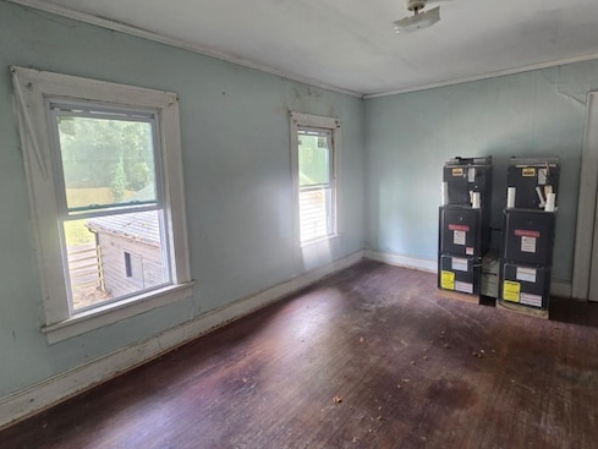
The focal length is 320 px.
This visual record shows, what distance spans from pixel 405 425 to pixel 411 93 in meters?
3.91

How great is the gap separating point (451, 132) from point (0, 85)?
14.1 feet

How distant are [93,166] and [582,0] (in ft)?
11.2

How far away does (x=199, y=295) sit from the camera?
9.64ft

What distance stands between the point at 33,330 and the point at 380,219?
4.14 meters

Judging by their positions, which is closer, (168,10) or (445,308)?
(168,10)

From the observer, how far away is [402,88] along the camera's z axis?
4317 millimetres

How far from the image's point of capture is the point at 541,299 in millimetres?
3087

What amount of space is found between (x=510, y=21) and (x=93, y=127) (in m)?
3.07

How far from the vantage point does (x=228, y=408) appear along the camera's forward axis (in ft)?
6.91

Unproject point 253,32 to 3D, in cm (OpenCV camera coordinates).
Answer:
(-34, -146, 240)

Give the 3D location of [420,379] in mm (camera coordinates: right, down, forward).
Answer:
(846, 1077, 2310)

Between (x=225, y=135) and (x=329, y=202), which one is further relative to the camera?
(x=329, y=202)

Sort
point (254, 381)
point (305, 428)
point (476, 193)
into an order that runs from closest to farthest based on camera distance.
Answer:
point (305, 428)
point (254, 381)
point (476, 193)

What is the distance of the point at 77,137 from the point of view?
2151mm

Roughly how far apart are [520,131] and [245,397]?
12.7ft

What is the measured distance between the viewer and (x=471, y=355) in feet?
8.46

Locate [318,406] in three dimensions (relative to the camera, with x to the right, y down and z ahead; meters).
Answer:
(0.12, 1.14, 2.09)

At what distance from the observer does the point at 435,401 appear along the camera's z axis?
2097mm

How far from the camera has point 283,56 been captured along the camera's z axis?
9.74 ft

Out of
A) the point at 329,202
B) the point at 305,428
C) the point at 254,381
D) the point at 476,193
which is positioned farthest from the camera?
the point at 329,202

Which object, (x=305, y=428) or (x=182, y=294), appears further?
(x=182, y=294)

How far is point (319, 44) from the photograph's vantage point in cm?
266
